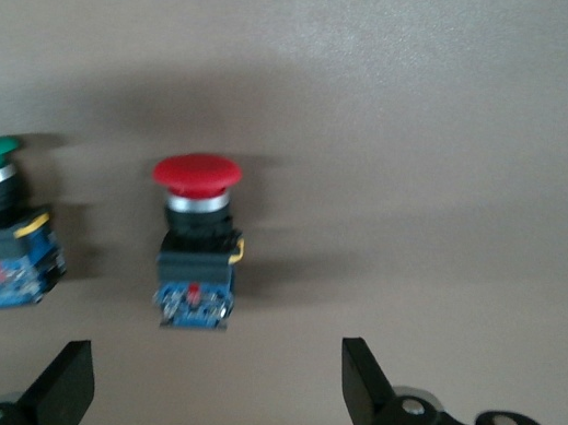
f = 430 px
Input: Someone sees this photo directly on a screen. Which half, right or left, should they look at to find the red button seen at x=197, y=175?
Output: Left
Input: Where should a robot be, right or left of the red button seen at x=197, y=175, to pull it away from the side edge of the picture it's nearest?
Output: Right
